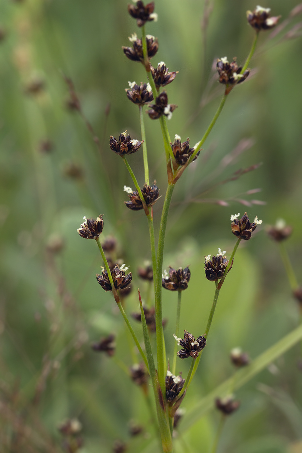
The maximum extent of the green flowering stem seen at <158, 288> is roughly 45 mm.
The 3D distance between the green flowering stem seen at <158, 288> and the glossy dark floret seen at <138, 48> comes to 52 mm.
